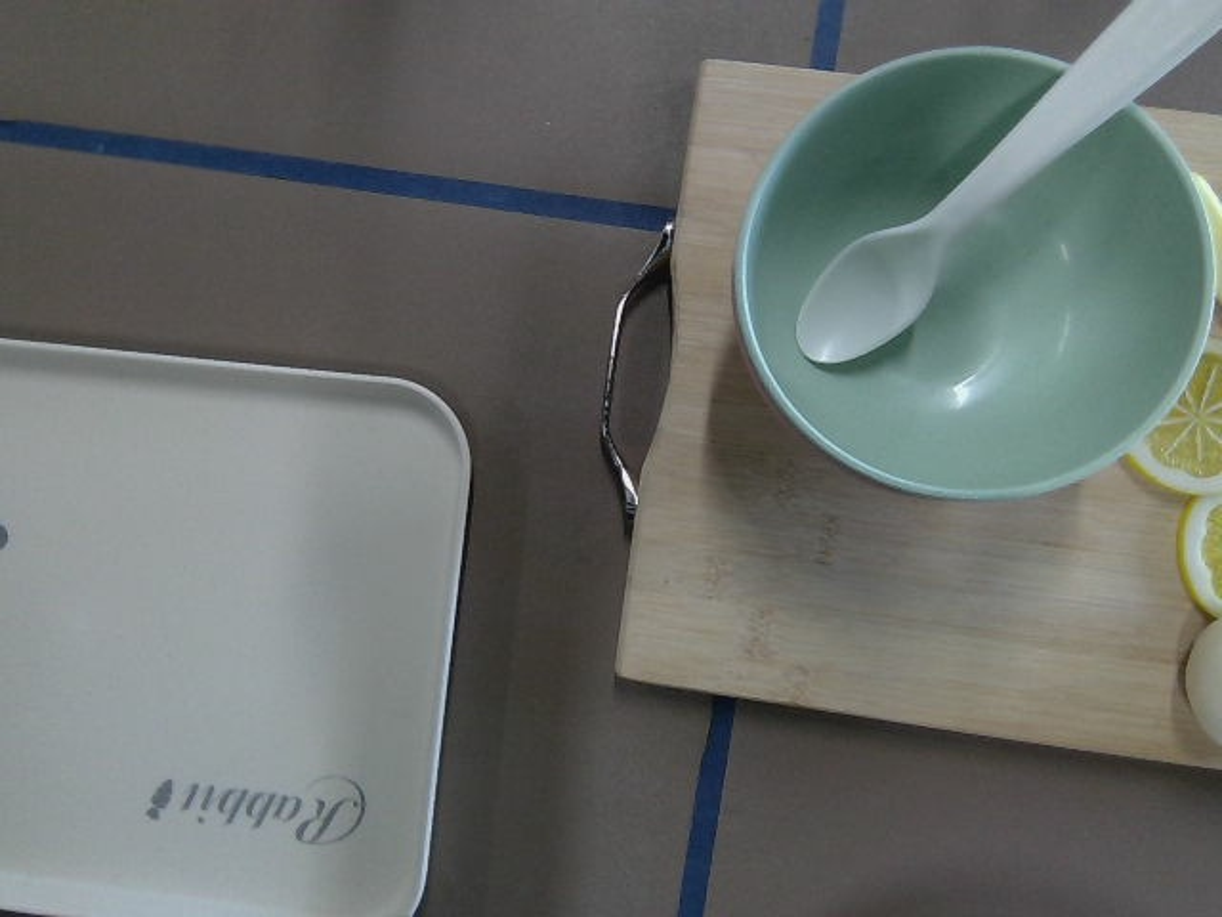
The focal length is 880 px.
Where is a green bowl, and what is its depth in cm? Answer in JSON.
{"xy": [1054, 344], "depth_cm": 29.9}
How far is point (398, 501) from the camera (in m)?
0.350
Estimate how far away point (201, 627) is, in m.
0.352
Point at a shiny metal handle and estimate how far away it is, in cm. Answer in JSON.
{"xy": [655, 272], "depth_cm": 34.8}
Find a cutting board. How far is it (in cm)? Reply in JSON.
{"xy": [791, 581], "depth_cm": 33.2}
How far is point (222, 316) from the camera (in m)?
0.358
